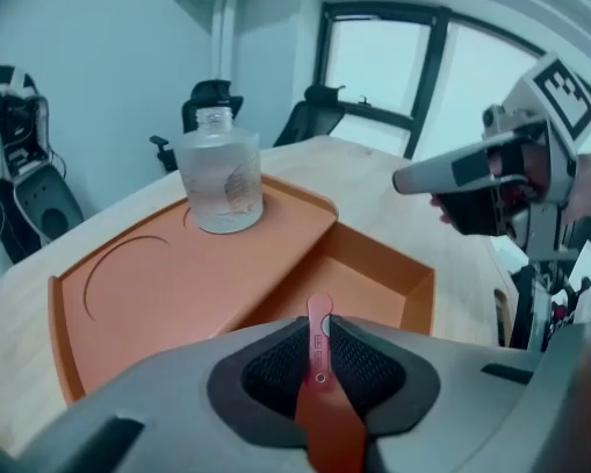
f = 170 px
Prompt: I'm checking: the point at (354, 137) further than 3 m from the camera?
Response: No.

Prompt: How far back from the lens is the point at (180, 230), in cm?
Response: 14.3 cm.

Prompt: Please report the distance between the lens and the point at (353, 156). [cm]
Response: 59.4 cm.

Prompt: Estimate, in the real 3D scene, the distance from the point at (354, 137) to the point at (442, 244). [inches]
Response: 53.1 in.

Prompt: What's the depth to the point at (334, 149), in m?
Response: 0.640 m.

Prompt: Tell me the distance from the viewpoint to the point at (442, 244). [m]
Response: 0.259 m.

